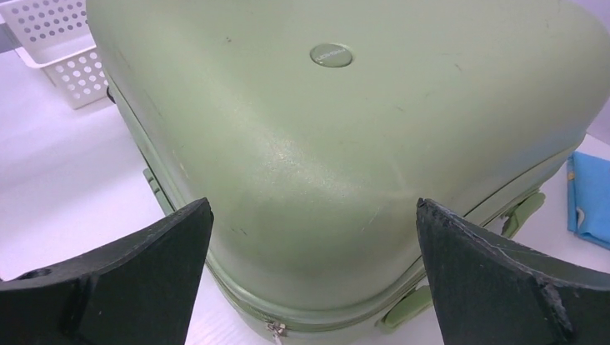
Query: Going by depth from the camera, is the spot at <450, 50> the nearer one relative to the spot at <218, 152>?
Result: no
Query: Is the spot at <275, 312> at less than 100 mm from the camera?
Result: no
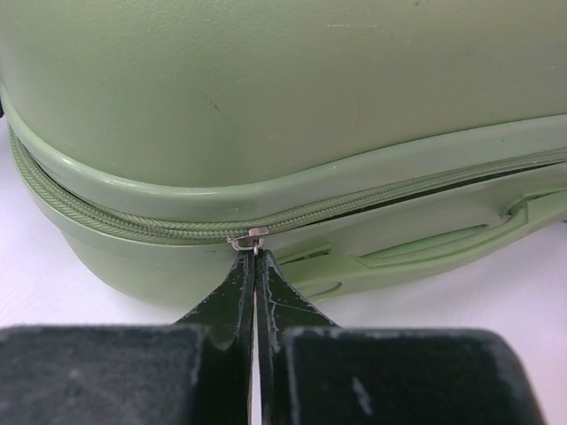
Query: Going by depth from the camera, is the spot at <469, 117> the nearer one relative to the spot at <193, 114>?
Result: no
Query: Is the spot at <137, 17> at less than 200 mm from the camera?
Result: yes
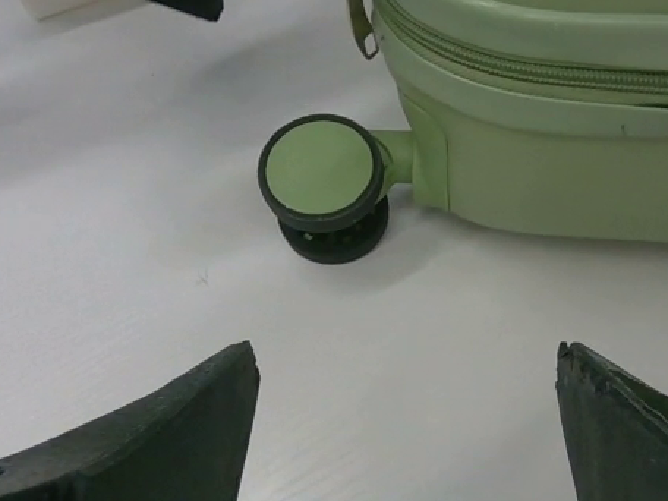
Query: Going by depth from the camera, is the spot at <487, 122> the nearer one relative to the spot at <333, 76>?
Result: yes
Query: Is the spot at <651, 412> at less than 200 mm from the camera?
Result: yes
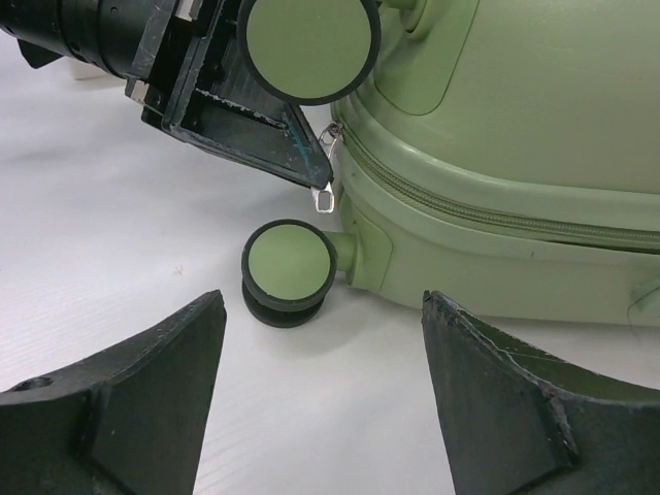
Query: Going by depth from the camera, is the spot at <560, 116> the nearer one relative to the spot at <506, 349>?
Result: no
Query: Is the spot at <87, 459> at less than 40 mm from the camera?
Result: no
